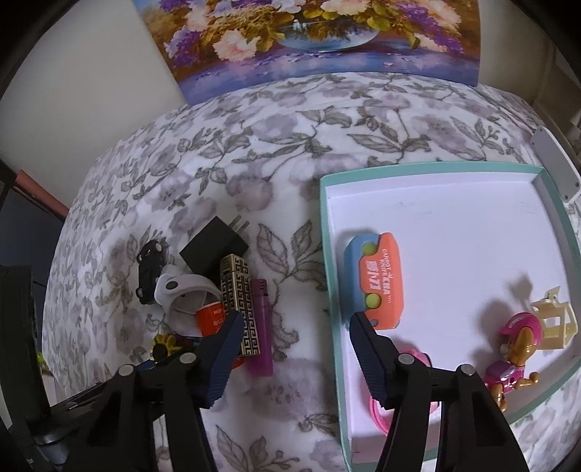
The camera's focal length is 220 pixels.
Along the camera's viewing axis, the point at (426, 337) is 13.8 cm out.
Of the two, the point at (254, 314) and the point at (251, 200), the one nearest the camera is the point at (254, 314).
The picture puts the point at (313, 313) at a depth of 16.8 cm.
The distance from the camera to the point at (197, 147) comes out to 28.6 cm.
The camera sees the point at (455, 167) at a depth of 15.3 cm.
